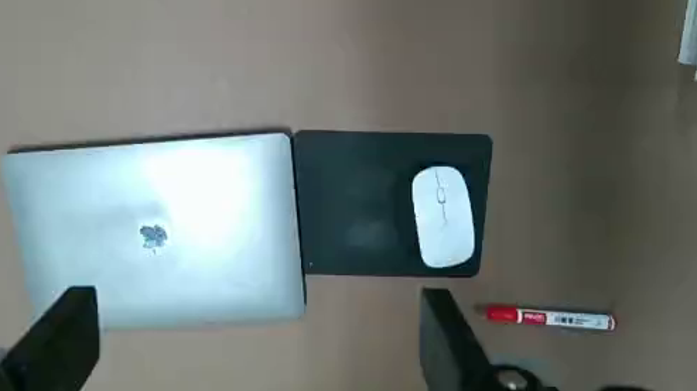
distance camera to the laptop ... 58.9 centimeters
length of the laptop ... 30.6 centimeters
